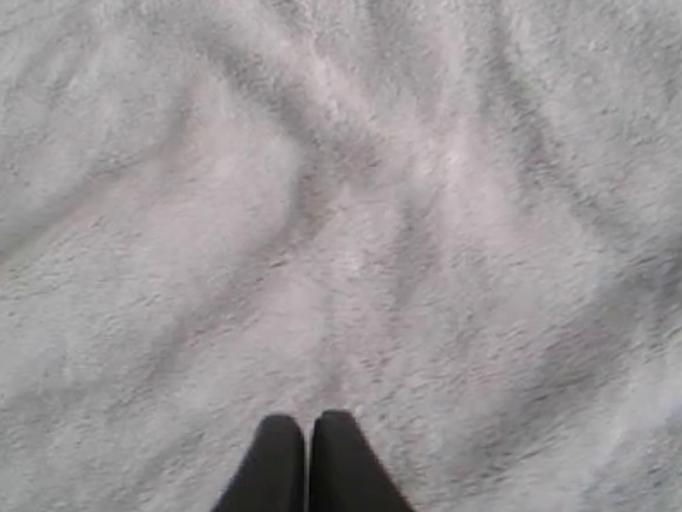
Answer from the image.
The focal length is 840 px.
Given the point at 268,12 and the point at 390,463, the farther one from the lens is the point at 268,12.
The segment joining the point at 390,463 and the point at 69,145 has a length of 0.148 meters.
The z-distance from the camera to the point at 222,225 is 0.264 meters.
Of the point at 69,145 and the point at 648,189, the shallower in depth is the point at 648,189.
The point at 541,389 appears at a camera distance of 0.235 meters.
